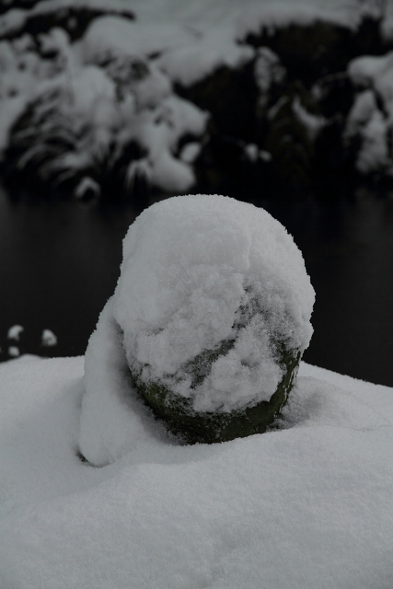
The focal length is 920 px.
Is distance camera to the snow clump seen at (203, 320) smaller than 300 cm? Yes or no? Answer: yes
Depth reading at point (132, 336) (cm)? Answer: 121.1 cm
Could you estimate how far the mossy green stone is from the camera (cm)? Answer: 118.8 cm
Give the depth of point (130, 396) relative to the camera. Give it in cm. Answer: 123.5 cm
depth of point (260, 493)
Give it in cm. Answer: 107.0 cm
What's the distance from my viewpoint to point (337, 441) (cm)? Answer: 112.9 cm
